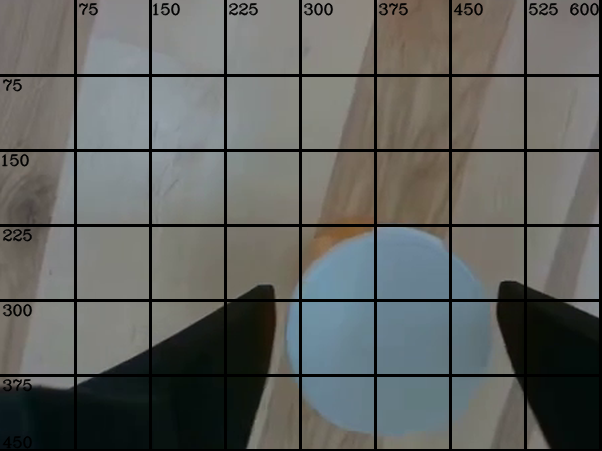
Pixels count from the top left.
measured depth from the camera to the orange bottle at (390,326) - 0.088 meters
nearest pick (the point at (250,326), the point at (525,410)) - the point at (250,326)
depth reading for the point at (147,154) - 0.149 meters
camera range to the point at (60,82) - 0.146 meters
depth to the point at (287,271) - 0.154 meters
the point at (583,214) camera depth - 0.151 meters
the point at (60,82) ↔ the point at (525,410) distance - 0.204 meters
